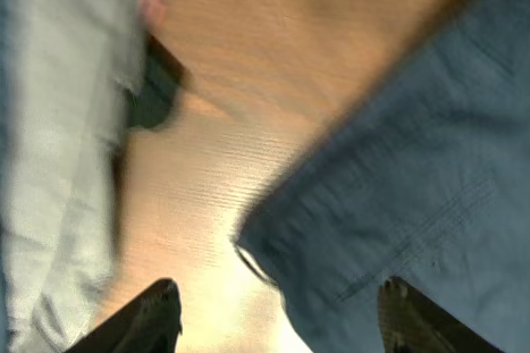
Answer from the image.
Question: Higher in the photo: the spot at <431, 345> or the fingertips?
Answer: The fingertips.

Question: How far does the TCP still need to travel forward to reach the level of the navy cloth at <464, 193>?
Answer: 15 centimetres.

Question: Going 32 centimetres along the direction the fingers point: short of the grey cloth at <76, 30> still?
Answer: No.

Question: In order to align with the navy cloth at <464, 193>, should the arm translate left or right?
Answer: Right.

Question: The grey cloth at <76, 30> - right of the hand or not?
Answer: No.

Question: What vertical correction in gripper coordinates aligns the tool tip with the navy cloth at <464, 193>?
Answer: Down 6 centimetres.

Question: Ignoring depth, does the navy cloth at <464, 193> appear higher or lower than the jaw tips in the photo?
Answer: Higher.

